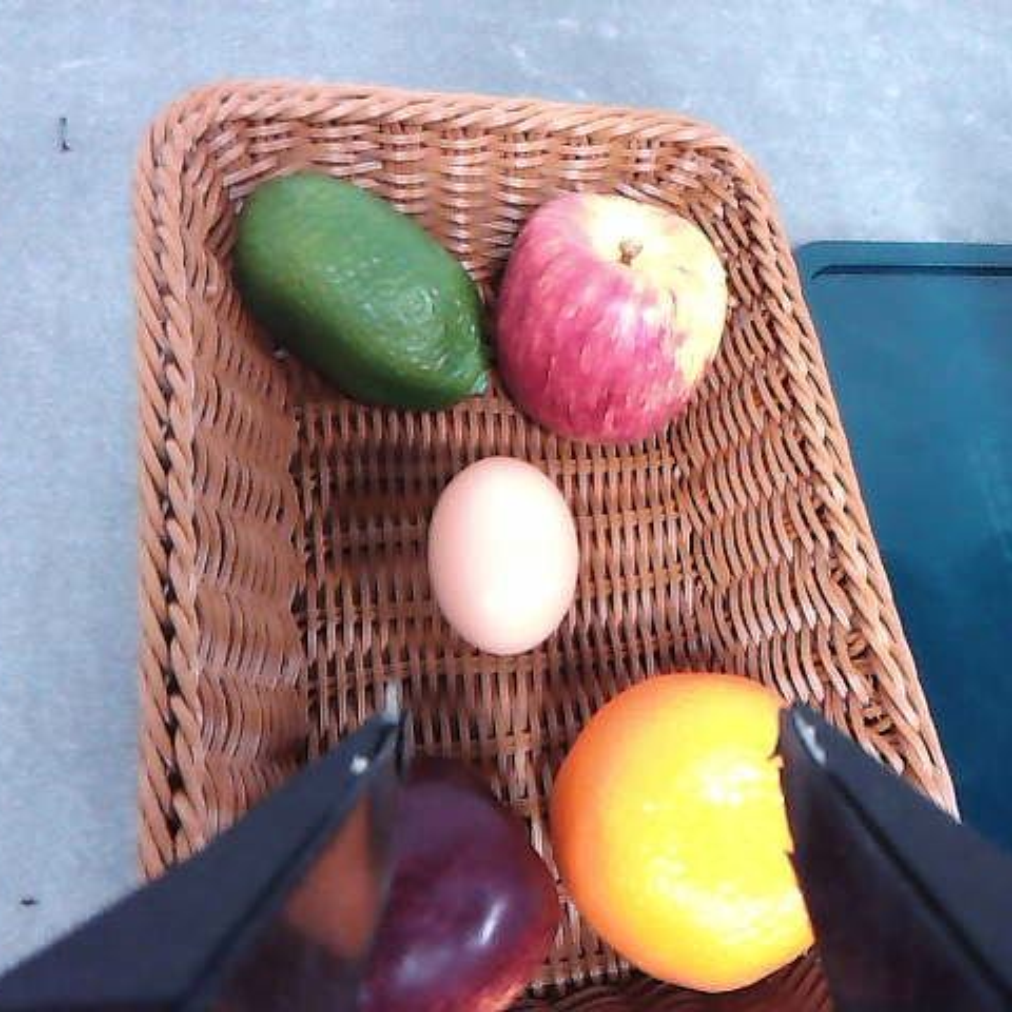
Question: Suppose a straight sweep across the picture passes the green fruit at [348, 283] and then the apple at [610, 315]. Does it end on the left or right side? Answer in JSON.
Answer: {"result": "right"}

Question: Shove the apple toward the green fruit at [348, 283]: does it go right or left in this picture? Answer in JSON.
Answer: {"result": "left"}

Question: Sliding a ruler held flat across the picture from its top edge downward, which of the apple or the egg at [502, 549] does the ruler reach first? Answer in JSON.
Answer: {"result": "the apple"}

